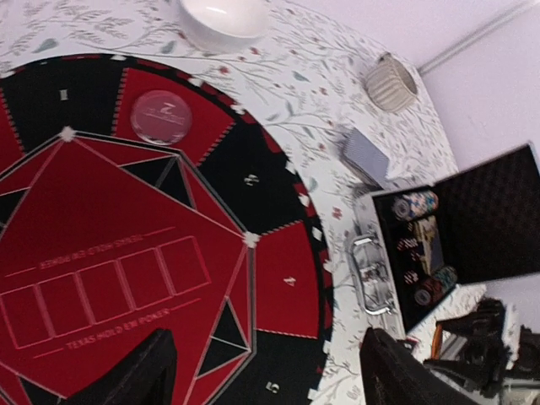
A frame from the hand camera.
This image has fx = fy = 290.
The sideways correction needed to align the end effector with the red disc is 10.6 cm left.
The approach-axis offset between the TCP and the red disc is 20.9 cm.
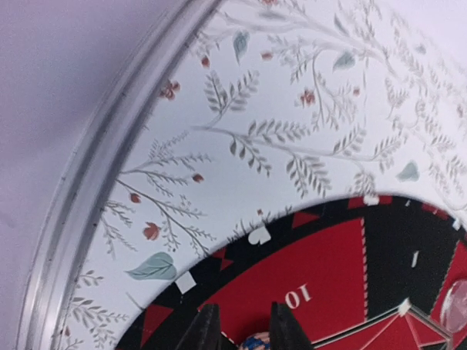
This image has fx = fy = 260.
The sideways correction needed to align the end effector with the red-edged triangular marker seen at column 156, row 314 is 5.9 cm left.
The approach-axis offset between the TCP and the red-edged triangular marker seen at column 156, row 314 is 3.7 cm.
